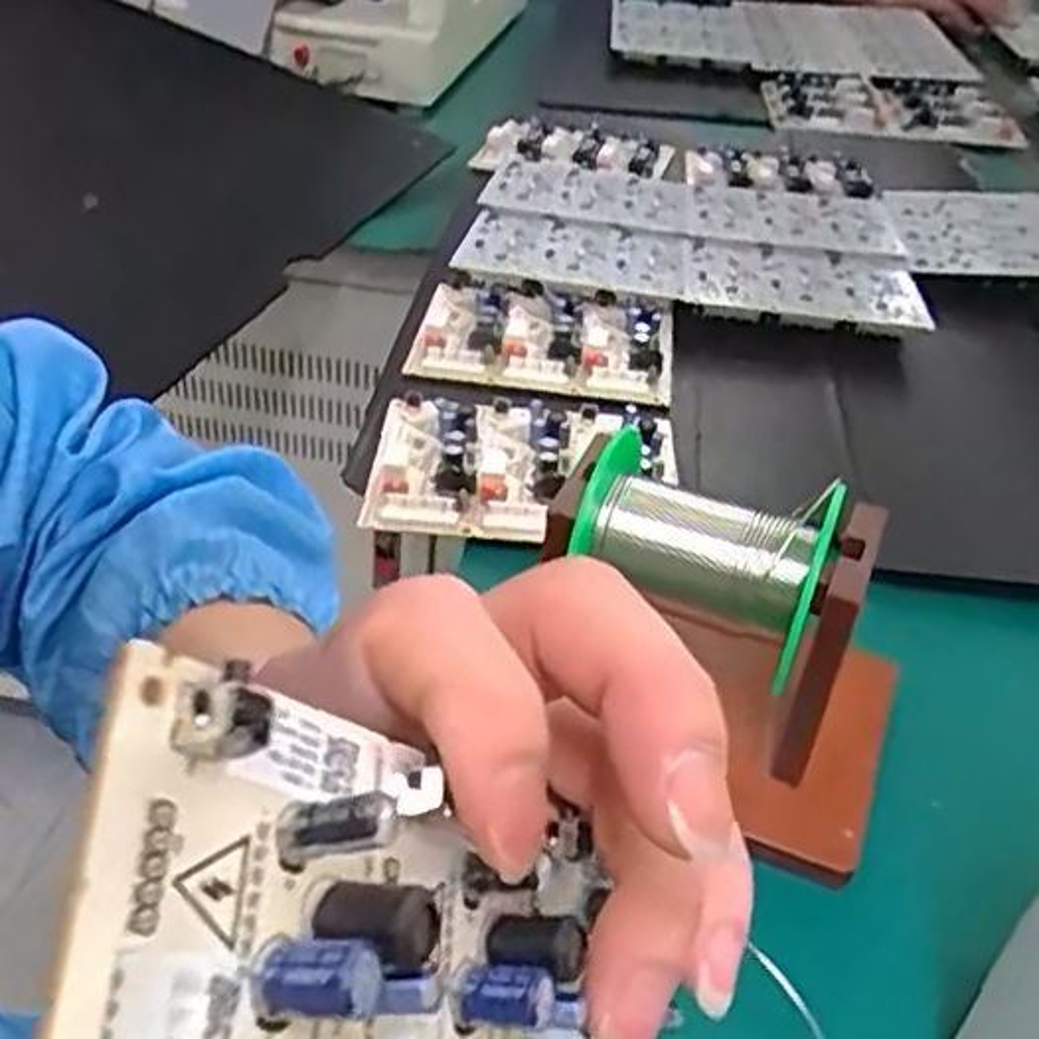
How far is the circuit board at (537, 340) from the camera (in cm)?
59.1
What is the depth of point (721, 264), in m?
0.65
